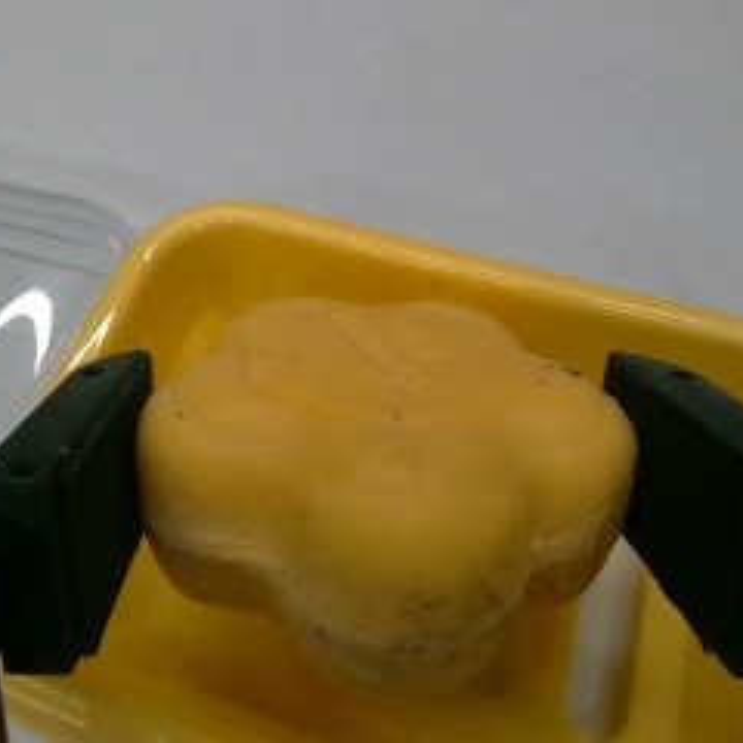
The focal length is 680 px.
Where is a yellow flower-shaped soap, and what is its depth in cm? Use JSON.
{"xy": [385, 462], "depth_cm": 6.9}
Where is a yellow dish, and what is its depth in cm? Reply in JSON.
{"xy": [196, 673], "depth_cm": 11.8}
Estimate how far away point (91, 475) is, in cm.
7.2
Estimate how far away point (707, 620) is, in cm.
7.3
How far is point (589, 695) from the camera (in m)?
0.115
